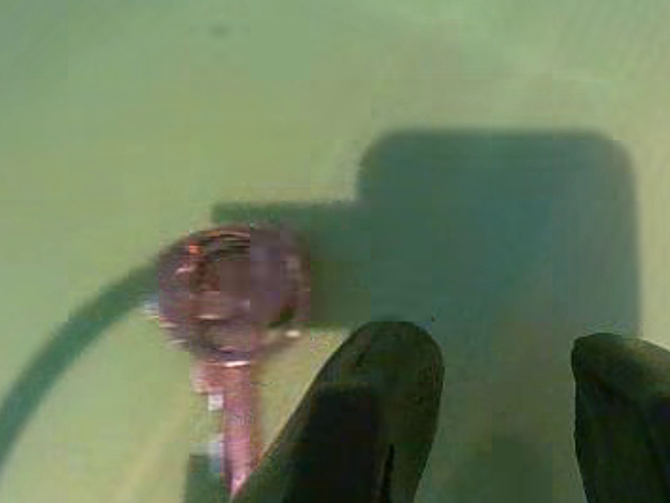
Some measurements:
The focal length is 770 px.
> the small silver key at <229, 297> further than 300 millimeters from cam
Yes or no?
No
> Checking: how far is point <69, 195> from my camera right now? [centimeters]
12.9 centimeters
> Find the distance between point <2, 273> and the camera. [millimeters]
127 millimeters
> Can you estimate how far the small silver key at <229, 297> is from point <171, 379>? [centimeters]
1.4 centimeters
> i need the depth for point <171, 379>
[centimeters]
11.5 centimeters
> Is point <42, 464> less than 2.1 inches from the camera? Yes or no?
No
